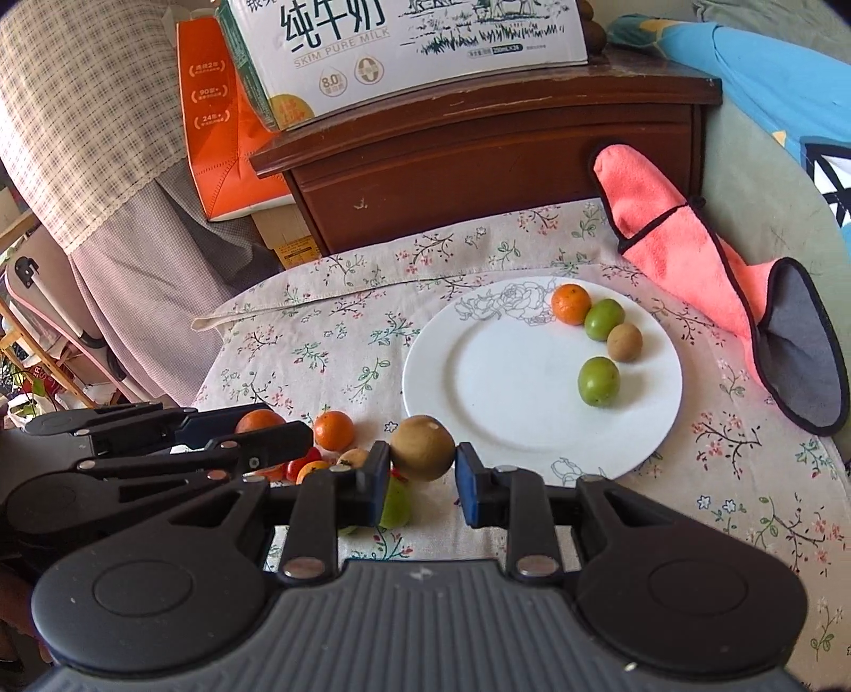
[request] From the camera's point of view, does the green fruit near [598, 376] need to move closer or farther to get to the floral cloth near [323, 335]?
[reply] farther
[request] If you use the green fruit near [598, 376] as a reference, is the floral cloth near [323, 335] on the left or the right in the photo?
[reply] left
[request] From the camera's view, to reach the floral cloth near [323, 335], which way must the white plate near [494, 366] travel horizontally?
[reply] left
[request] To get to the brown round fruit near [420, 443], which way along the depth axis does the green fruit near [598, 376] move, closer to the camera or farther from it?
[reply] closer
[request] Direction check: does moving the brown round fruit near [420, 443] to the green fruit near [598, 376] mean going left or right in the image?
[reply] right
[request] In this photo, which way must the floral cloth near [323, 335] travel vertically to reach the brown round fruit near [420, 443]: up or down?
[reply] down
